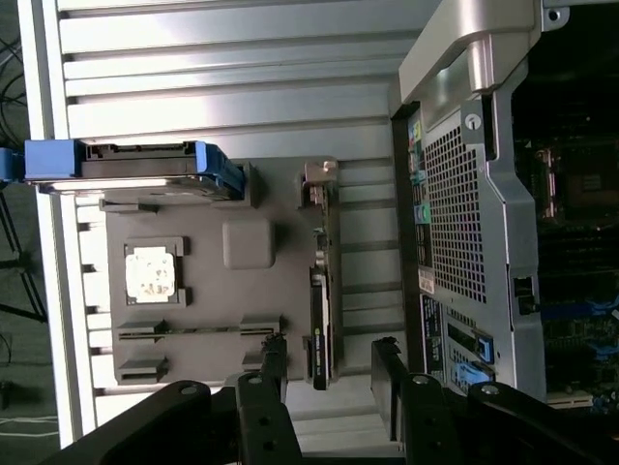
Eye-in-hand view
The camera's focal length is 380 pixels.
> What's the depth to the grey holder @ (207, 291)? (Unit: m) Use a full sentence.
The grey holder @ (207, 291) is at a depth of 0.356 m.
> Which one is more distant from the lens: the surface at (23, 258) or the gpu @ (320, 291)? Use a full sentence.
In terms of distance to the camera, between the surface at (23, 258) and the gpu @ (320, 291) the larger belongs to the surface at (23, 258).
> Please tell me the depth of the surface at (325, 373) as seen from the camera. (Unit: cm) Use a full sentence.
The z-distance from the camera to the surface at (325, 373) is 28.8 cm.
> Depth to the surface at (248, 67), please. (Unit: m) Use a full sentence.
In this image, the depth of the surface at (248, 67) is roughly 0.358 m.
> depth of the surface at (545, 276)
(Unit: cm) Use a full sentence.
The surface at (545, 276) has a depth from the camera of 34.5 cm.
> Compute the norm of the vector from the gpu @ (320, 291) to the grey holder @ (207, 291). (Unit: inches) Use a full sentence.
Taking depth into account, the gpu @ (320, 291) and the grey holder @ (207, 291) are 5.0 in apart.
